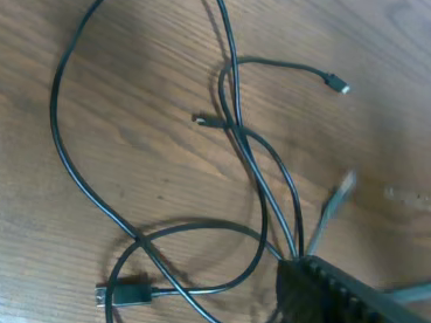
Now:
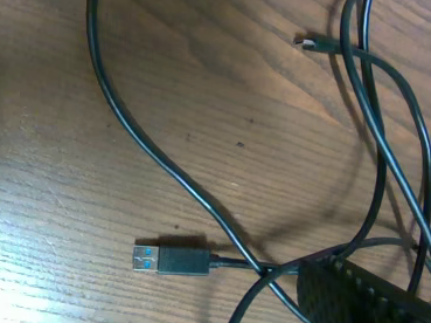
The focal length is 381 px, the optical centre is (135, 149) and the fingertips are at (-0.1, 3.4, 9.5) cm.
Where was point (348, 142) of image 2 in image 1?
[239, 193]
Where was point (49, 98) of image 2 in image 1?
[26, 171]
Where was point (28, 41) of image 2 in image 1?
[12, 134]
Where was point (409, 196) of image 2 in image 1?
[285, 229]
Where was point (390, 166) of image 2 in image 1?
[273, 208]
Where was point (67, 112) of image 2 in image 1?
[38, 180]
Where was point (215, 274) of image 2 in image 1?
[156, 302]
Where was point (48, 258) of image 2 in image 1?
[25, 285]
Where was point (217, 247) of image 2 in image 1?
[156, 281]
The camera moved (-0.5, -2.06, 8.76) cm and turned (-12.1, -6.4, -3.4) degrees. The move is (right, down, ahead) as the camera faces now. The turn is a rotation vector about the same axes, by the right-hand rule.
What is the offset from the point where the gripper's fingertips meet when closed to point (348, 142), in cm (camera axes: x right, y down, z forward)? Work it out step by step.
Match in image 1: (239, 193)
Lens distortion: small
Corrected for the turn = (239, 193) rotated by (12.1, 6.4, 3.4) degrees = (285, 120)
Parallax in x = 285 - 348 = -63 px
Pixels from centre = 285 - 135 = 150 px
Depth = (focal length * move right - pixels from centre * move ahead) / parallax = (381 * (-0.5) - 150 * 8.76) / (-63) = (-190.5 - 1314) / (-63) = -1504.5 / (-63) = 23.9 cm
Right of the camera = (x - centre x) * depth / focal length = (348 - 135) * 23.9 / 381 = 13.4 cm
Down from the camera = (y - centre y) * depth / focal length = (142 - 149) * 23.9 / 381 = -0.4 cm
From the fingertips = (right, down, depth) - fingertips = (13.4, -0.4, 23.9) - (-0.1, 3.4, 9.5) = (13.5, -3.8, 14.4) cm
Is that point where the fingertips would close? no
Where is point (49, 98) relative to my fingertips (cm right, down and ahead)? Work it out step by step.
Match in image 1: (26, 171)
Lens distortion: small
Corrected for the turn = (26, 171) rotated by (12.1, 6.4, 3.4) degrees = (71, 85)
Parallax in x = 71 - 49 = 22 px
Pixels from centre = 71 - 135 = -64 px
Depth = (focal length * move right - pixels from centre * move ahead) / parallax = (381 * (-0.5) - (-64) * 8.76) / 22 = (-190.5 - (-560.64)) / 22 = 370.14 / 22 = 16.8 cm
Right of the camera = (x - centre x) * depth / focal length = (49 - 135) * 16.8 / 381 = -3.8 cm
Down from the camera = (y - centre y) * depth / focal length = (98 - 149) * 16.8 / 381 = -2.2 cm
From the fingertips = (right, down, depth) - fingertips = (-3.8, -2.2, 16.8) - (-0.1, 3.4, 9.5) = (-3.7, -5.6, 7.3) cm
Is that point where the fingertips would close? no
